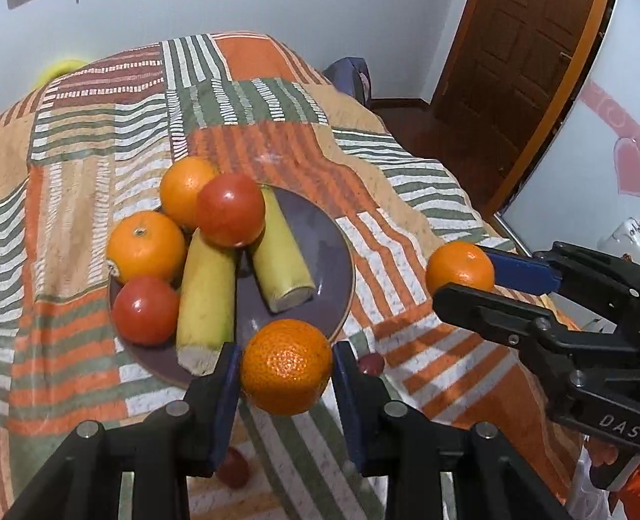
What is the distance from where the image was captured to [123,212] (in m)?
0.27

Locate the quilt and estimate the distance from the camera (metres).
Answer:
[77,190], 0.252 metres

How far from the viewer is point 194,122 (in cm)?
33.2

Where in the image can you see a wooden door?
(533, 39)

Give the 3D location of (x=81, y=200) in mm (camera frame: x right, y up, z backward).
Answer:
(-245, 65, -245)

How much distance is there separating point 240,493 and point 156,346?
11.5 centimetres

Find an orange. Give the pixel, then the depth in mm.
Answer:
(286, 366), 100 mm

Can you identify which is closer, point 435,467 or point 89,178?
point 435,467

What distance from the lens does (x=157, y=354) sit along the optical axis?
18.0 cm

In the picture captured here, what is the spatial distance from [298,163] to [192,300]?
23.1cm

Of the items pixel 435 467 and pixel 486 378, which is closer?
pixel 435 467

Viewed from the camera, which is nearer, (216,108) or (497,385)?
(497,385)

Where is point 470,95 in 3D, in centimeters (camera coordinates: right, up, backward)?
(100.6, 107.5, -163.4)

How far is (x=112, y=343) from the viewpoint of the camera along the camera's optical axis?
18.3 centimetres

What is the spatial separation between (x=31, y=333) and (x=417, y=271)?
34.0cm

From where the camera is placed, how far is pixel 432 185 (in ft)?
1.19

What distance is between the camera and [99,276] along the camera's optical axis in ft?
0.70

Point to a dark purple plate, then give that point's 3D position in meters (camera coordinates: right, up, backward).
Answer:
(328, 250), at (0.007, 0.008, -0.250)

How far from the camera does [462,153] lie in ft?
5.75

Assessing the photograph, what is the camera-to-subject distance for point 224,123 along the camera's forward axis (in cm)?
34.3

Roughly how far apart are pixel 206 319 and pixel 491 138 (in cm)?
205.2
